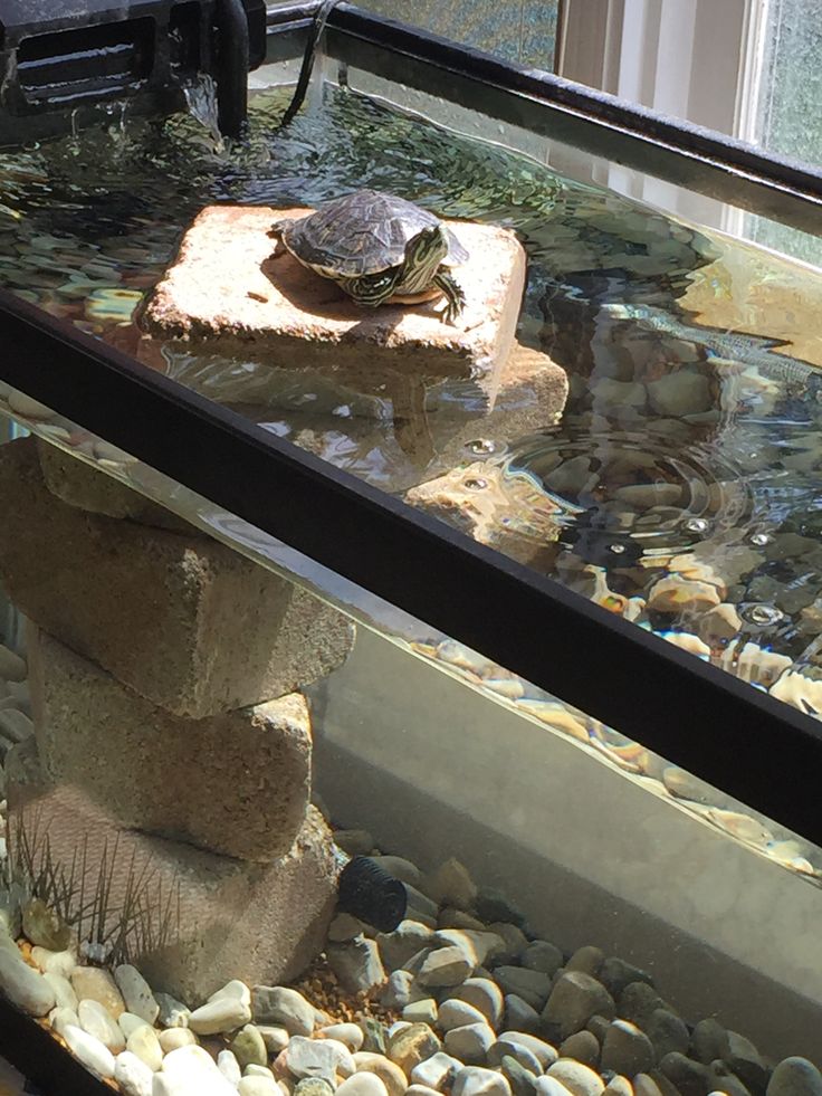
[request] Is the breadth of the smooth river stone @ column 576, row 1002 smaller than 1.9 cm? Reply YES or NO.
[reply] NO.
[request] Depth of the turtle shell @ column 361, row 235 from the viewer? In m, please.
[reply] About 1.307 m.
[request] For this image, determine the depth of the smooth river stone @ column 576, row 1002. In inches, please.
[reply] About 45.2 in.
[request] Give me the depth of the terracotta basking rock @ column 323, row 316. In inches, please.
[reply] About 50.7 in.
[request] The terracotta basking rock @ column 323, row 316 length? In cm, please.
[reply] About 19.4 cm.
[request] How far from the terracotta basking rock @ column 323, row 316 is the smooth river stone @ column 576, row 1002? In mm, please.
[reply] About 394 mm.
